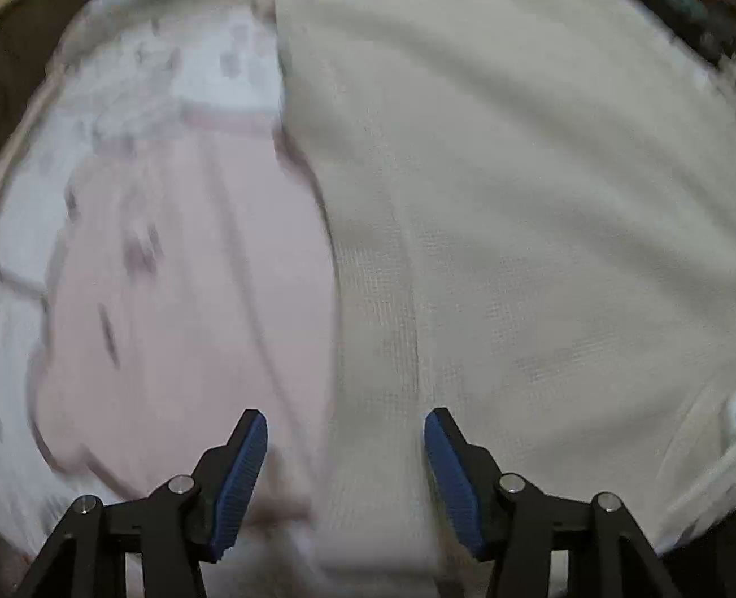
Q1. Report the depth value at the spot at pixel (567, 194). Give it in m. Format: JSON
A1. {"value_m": 0.192}

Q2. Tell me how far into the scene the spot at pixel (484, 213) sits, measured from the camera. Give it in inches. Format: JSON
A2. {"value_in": 7.6}

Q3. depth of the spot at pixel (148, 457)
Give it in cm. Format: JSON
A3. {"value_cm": 14.5}

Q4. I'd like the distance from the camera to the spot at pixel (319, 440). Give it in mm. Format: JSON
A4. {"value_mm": 145}

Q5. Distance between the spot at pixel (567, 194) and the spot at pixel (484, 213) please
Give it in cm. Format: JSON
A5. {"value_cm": 6.4}

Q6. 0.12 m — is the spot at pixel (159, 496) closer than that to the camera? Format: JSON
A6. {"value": true}

